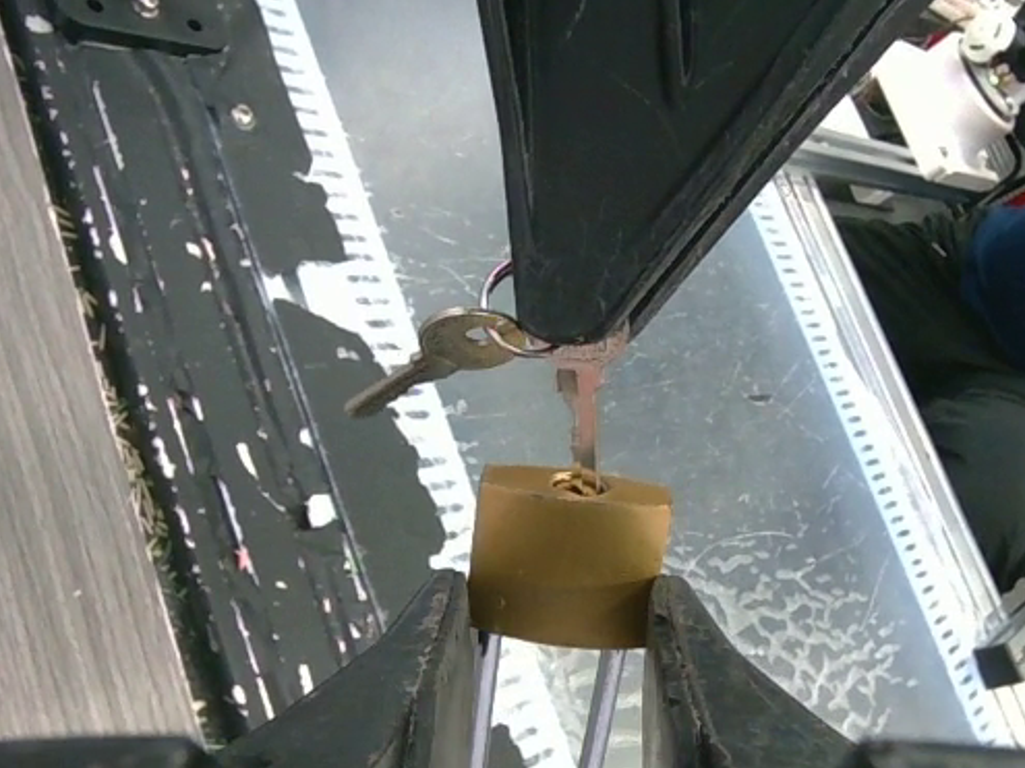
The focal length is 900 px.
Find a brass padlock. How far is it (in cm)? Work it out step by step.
Pixel: (572, 528)
Endpoints: (472, 547), (661, 570)
Span in pixels = √((661 - 472)² + (570 - 547)²) = 190 px
Actual span ≈ 3.0 cm
Distance = focal length · actual span / span in pixels = 900 · 3.0 / 190 = 14.2 cm
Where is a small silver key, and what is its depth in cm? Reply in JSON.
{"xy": [456, 346], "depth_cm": 12.6}
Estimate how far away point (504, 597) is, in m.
0.140
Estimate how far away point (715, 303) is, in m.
0.576
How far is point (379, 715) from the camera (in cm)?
8.7
